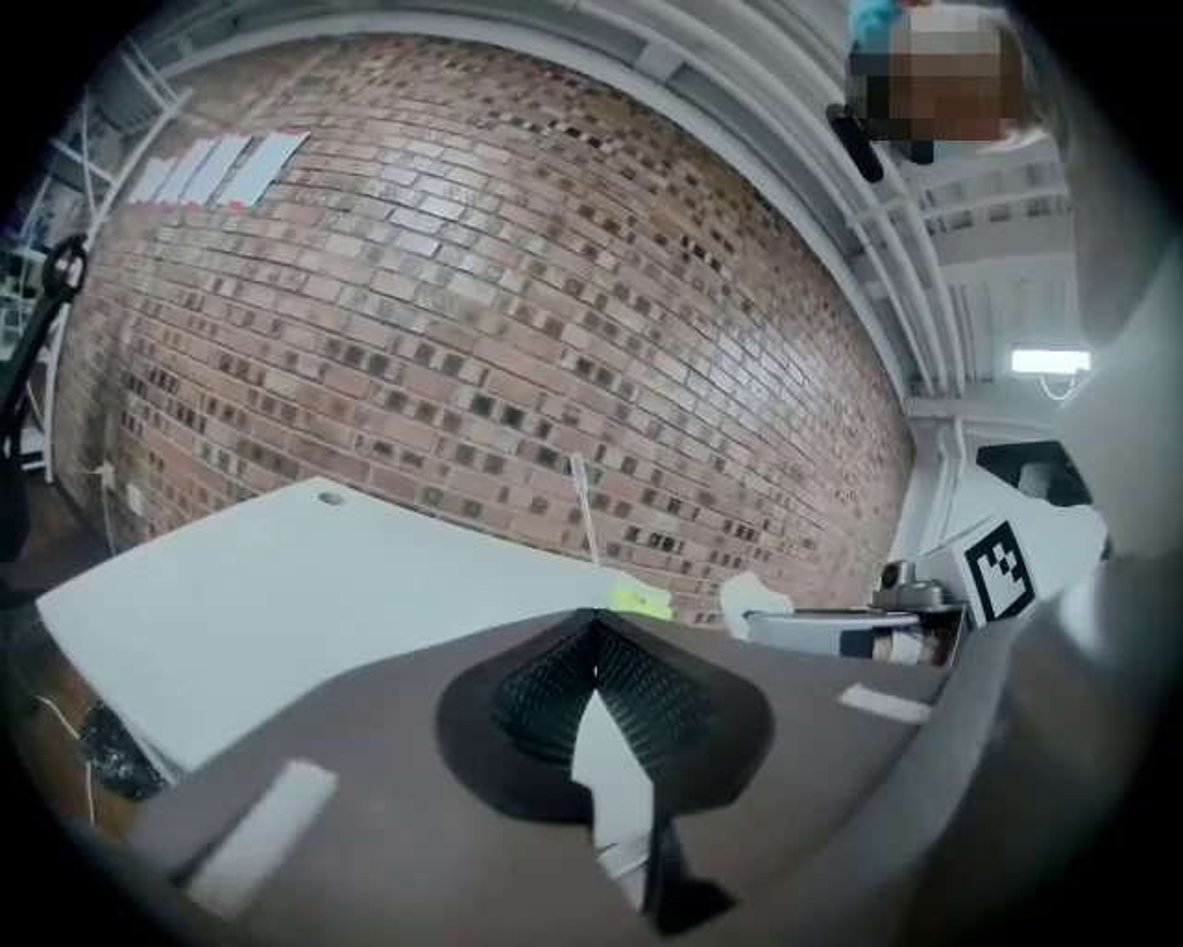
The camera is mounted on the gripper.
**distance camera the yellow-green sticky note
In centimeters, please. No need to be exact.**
Estimated at 50 centimetres.

